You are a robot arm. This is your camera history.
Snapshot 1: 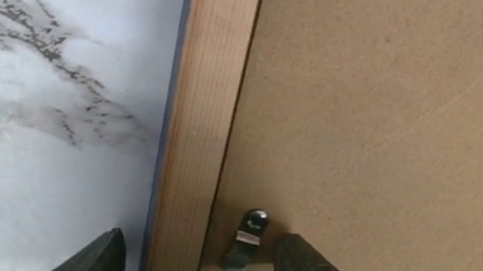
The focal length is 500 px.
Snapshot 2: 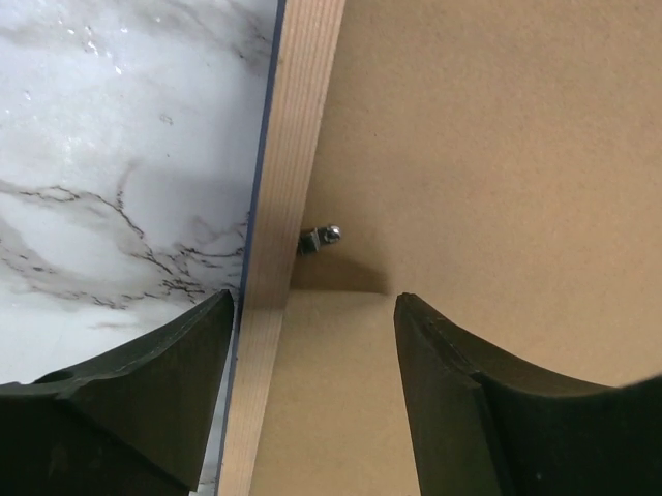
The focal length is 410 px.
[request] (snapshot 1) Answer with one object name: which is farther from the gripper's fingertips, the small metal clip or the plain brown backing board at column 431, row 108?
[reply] plain brown backing board
